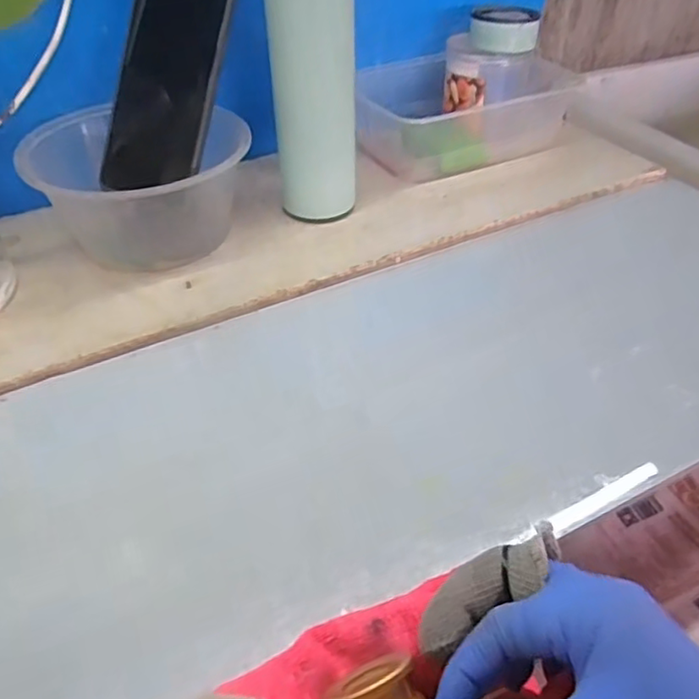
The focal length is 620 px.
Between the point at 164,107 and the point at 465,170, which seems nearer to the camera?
the point at 164,107

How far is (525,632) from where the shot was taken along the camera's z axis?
21.2 centimetres

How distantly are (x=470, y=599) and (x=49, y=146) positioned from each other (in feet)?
1.420

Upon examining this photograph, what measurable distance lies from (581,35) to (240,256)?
1.781 ft

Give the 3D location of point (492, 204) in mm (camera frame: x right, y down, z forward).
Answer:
(129, -130, 556)

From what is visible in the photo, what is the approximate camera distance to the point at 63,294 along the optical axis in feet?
1.473

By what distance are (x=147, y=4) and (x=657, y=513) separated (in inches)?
20.14

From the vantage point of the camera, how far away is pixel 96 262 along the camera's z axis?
476 millimetres

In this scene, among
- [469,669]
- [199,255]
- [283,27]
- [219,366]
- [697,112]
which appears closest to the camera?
[469,669]

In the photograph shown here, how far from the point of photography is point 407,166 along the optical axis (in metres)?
0.581

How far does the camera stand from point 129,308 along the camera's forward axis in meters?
0.441

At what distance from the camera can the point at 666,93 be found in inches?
33.54

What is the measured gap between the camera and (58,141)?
1.535ft

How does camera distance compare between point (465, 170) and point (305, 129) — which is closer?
point (305, 129)

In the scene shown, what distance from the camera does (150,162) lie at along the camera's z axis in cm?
46.6

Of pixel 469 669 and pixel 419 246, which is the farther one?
pixel 419 246

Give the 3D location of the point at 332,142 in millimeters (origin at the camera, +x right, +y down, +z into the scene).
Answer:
(-14, -165, 496)

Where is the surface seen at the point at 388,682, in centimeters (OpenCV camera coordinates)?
(1.4, 12.3, 23.0)

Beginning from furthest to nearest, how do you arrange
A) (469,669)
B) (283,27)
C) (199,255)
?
(199,255) > (283,27) > (469,669)

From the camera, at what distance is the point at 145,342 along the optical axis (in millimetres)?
423

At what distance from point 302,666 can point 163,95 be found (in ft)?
1.282

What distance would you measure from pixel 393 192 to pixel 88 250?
0.262 metres

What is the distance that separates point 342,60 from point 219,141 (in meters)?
0.111
